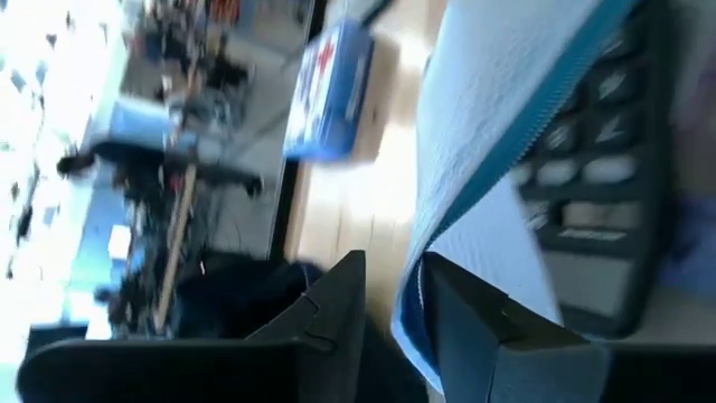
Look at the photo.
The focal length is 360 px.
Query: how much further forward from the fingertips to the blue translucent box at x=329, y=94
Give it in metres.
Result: 0.34
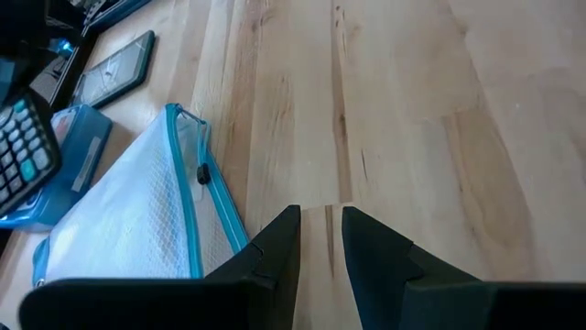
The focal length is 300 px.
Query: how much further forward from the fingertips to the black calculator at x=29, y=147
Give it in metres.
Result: 0.23
